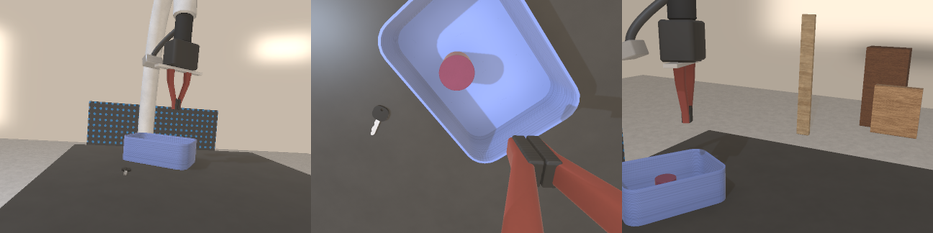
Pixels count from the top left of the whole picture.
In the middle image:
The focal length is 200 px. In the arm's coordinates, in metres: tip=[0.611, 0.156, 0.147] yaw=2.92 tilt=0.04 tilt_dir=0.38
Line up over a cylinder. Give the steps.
Cylinder: at (456, 71)
Spot straight below the gripper: (489, 89)
Offset right in the image: about -0.040 m
Offset up in the image: about 0.029 m
Image right, in the arm's axes = (cos(yaw), sin(yaw)) = (cos(2.92), sin(2.92)) = (-0.976, 0.220)
Image up, in the arm's axes = (-sin(yaw), cos(yaw)) = (-0.220, -0.976)
Move = offset right * image right + offset up * image up = -0.040 * (-0.976, 0.220) + 0.029 * (-0.220, -0.976) = (0.033, -0.037) m
New position = tip + move = (0.611, 0.156) + (0.033, -0.037) = (0.644, 0.119) m
Length of the move = sqrt(0.033^2 + (-0.037)^2) = 0.050 m
Lined up to begin with (within 0.02 m)? 0.050 >= 0.02, so no
